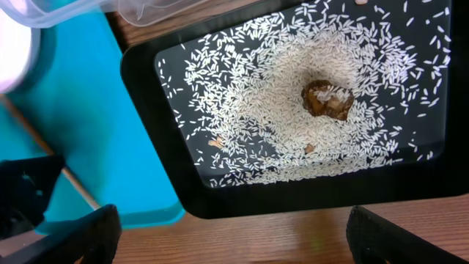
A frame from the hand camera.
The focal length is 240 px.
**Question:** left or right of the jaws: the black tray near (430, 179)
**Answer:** right

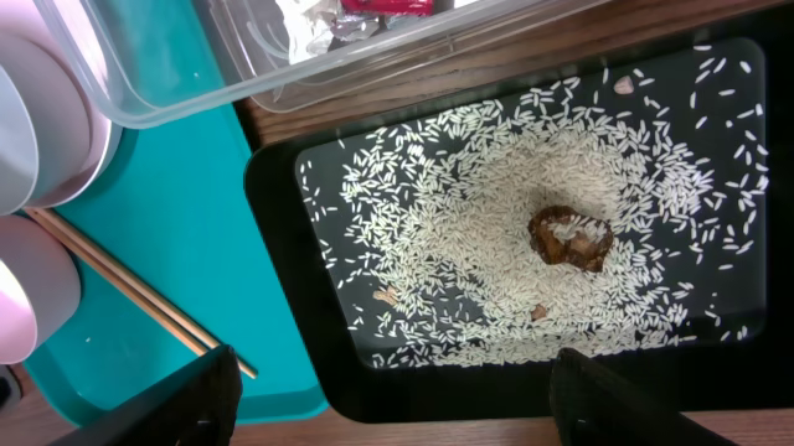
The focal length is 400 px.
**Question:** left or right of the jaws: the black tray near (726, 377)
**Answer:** right

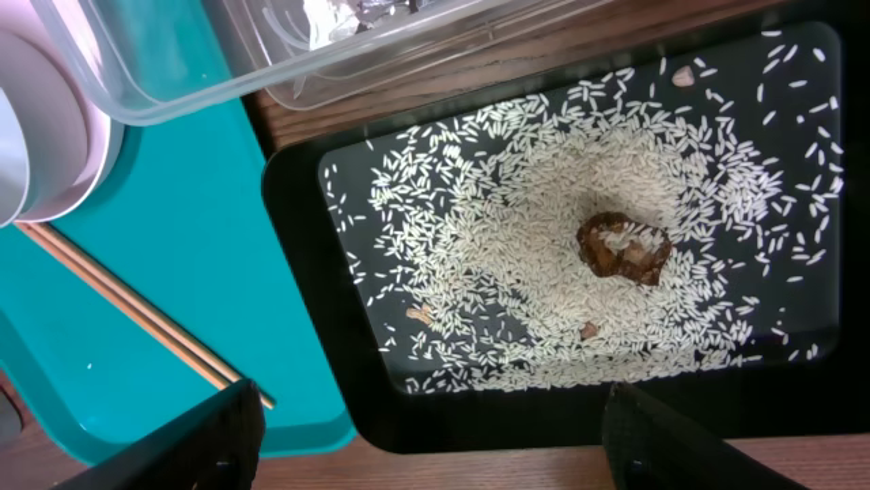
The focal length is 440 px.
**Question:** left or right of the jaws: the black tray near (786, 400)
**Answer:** right

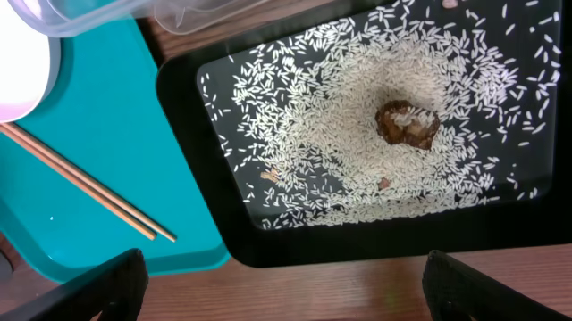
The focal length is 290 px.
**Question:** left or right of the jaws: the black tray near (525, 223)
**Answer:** right

